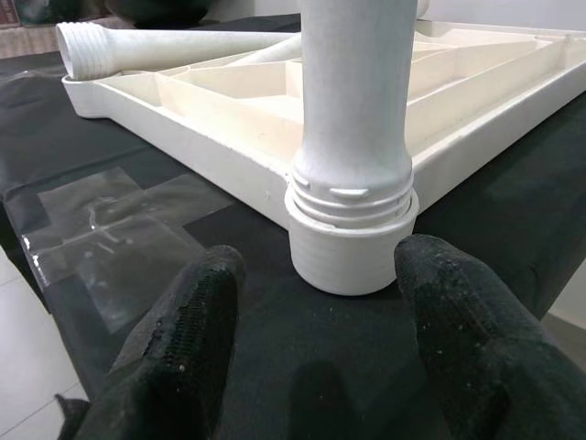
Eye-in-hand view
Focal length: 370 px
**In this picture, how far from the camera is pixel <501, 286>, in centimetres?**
About 6.9 centimetres.

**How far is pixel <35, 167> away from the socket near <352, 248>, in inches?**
About 10.0 inches.

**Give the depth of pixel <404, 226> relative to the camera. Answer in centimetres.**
About 13.6 centimetres.

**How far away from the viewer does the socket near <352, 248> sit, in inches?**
About 5.4 inches.

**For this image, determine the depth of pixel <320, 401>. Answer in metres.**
About 0.122 metres.

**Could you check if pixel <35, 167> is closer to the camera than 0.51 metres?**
Yes.

